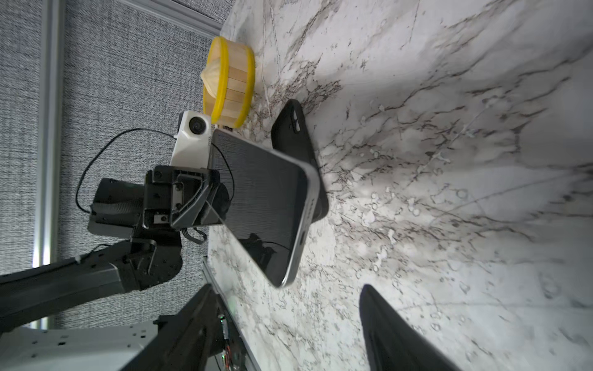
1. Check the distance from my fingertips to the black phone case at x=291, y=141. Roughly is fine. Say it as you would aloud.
Twenty-one centimetres.
